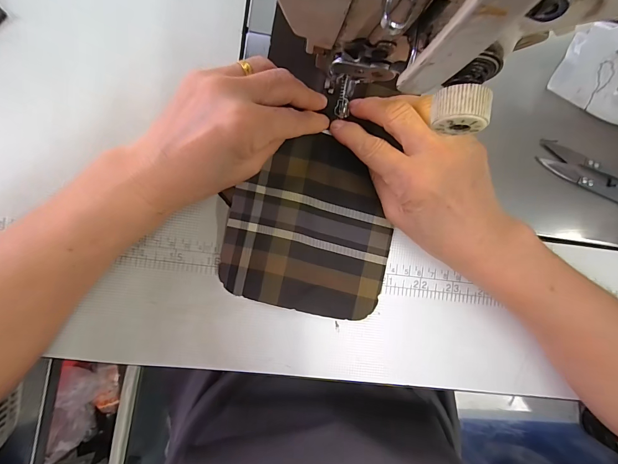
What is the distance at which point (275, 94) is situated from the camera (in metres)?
0.188

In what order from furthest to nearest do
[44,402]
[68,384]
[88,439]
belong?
1. [88,439]
2. [68,384]
3. [44,402]

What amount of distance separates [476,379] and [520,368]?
3.4 cm

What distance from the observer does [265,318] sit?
0.230 meters

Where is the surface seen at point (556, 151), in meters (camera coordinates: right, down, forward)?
(0.191, -0.062, 0.251)

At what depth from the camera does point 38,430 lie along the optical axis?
44.7 centimetres

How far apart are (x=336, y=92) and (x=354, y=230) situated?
100 millimetres

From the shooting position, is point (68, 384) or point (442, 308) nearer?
point (442, 308)

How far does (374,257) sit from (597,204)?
0.185m

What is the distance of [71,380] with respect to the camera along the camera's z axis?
0.698 meters

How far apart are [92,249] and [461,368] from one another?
27.0cm

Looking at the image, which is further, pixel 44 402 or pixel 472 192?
pixel 44 402

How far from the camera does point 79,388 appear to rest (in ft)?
2.287

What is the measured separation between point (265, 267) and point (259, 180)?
62 mm

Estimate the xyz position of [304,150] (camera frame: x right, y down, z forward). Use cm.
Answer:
(-0.4, -5.9, 23.5)

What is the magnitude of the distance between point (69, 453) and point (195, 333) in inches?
31.38

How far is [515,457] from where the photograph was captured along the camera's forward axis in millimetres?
519

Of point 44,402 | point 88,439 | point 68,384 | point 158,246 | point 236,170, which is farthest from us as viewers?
point 88,439

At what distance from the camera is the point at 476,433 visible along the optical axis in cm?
50.8

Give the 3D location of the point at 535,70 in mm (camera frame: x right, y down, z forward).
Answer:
(180, -128, 258)

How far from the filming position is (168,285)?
0.227 meters

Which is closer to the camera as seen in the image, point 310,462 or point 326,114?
point 310,462

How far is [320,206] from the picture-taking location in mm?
236
